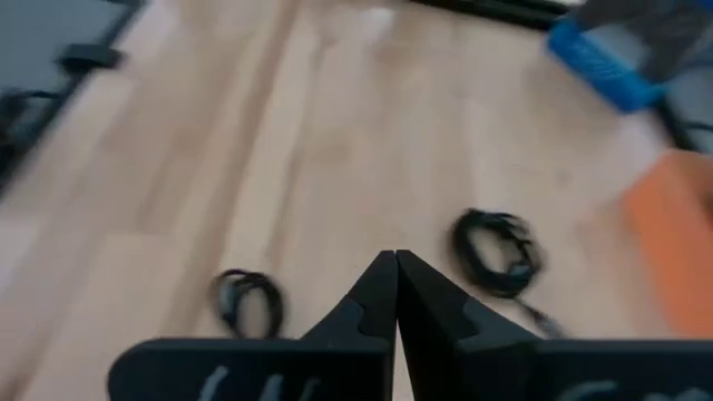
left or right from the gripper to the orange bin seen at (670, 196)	right
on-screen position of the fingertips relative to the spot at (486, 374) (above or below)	above
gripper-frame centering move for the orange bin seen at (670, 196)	0.297 meters right and 0.063 meters down
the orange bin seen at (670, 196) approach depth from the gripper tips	0.238 meters
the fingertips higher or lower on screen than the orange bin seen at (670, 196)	lower
